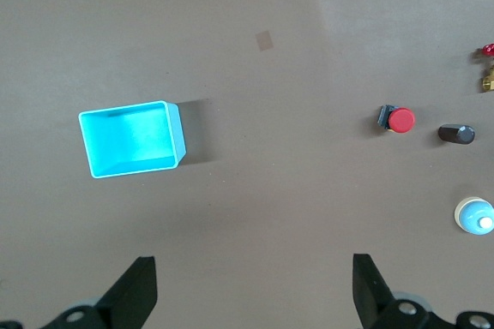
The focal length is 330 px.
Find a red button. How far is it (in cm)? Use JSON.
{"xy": [400, 118], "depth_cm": 50.0}
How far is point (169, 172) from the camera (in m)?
0.600
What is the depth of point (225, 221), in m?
0.609
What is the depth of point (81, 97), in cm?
58.5
